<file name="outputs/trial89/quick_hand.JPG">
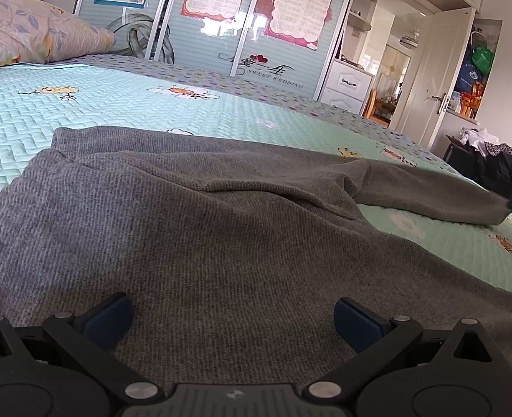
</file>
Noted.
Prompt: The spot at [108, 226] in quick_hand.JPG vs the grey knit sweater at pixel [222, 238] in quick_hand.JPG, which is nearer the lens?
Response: The spot at [108, 226] in quick_hand.JPG

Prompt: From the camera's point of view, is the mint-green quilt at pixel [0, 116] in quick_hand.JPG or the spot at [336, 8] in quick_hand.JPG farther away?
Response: The spot at [336, 8] in quick_hand.JPG

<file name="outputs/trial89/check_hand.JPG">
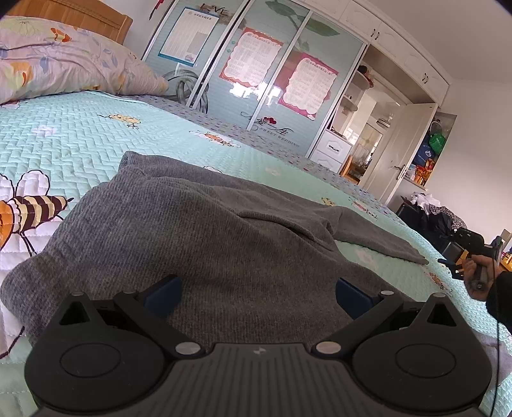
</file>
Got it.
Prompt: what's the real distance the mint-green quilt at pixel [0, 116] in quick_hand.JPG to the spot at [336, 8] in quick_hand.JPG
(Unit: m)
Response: Approx. 2.52 m

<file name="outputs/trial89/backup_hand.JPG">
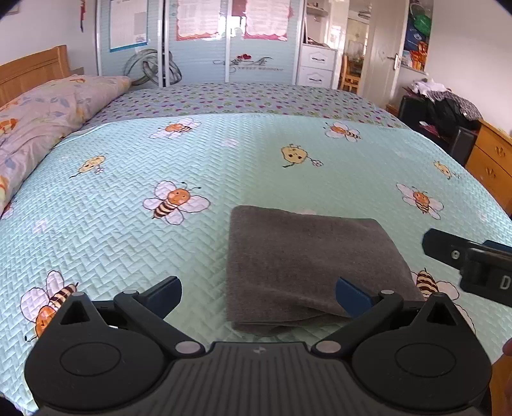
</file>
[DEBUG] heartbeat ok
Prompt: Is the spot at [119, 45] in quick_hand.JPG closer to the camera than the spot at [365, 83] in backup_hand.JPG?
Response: Yes

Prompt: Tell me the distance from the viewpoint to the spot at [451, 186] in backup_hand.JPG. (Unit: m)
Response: Approx. 0.60 m

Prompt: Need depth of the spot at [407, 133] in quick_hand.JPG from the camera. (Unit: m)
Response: Approx. 2.96 m

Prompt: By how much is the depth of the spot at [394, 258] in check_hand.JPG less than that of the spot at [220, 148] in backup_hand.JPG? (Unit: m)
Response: 0.15 m

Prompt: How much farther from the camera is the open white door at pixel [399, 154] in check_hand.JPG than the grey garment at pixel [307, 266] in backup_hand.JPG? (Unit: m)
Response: 2.38 m

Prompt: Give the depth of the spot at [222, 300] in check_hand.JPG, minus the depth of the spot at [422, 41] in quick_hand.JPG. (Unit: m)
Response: -2.61 m

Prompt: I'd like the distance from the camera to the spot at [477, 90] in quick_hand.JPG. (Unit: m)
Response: Approx. 2.24 m

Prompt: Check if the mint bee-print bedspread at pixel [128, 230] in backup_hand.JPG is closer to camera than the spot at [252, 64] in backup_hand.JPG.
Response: Yes

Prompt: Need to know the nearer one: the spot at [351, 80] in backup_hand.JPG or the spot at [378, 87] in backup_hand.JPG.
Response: The spot at [378, 87] in backup_hand.JPG

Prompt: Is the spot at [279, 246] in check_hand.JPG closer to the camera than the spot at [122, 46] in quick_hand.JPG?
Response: Yes

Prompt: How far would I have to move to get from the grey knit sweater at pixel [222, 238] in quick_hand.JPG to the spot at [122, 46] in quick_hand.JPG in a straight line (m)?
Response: Approx. 2.49 m

